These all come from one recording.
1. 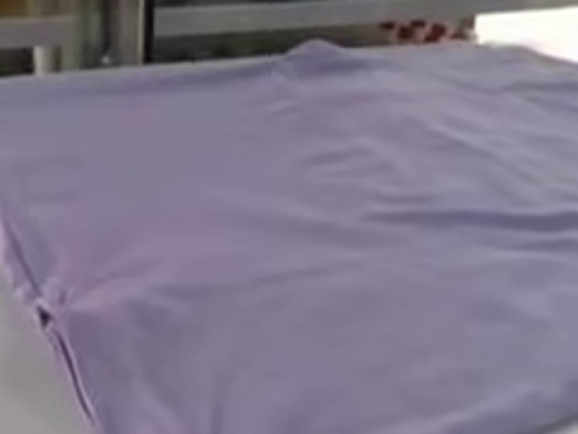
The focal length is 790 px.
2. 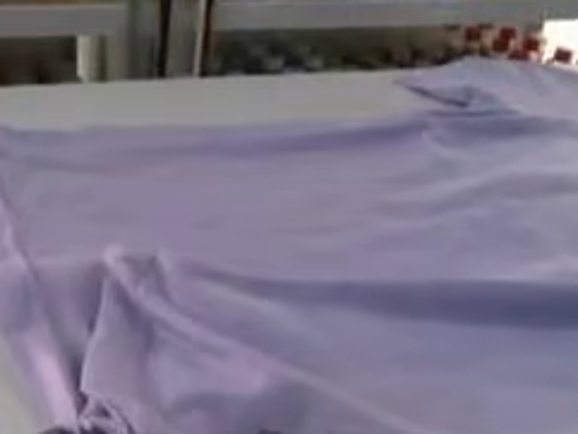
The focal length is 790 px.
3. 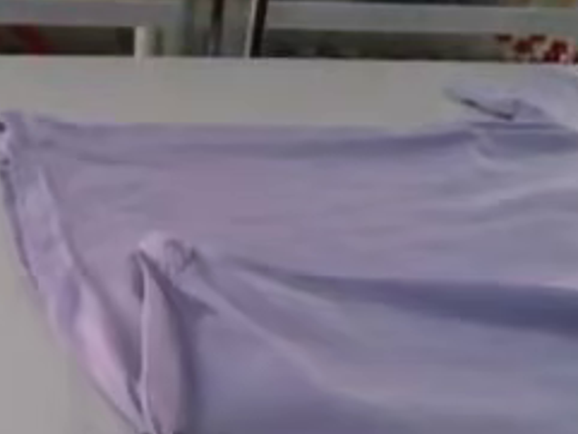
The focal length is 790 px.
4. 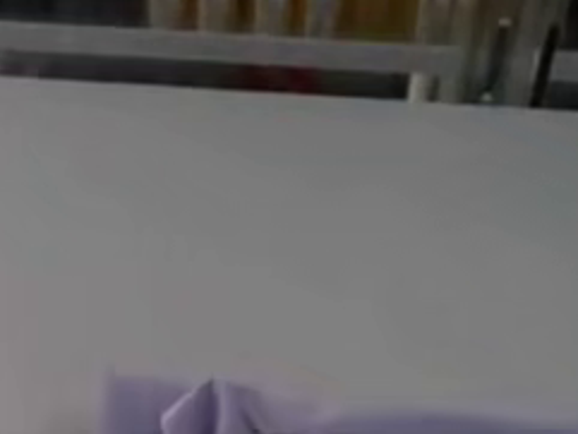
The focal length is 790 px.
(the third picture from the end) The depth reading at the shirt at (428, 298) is 33 centimetres.
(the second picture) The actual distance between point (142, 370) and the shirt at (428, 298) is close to 13 centimetres.
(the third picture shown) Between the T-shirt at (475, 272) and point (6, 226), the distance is 21 centimetres.
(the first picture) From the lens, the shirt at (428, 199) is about 44 centimetres away.
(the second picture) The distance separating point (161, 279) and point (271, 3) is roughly 86 centimetres.
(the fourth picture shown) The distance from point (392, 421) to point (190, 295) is 12 centimetres.
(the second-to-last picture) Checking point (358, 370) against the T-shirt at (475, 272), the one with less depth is point (358, 370).
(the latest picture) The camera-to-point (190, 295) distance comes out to 36 centimetres.
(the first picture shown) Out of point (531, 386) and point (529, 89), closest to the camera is point (531, 386).
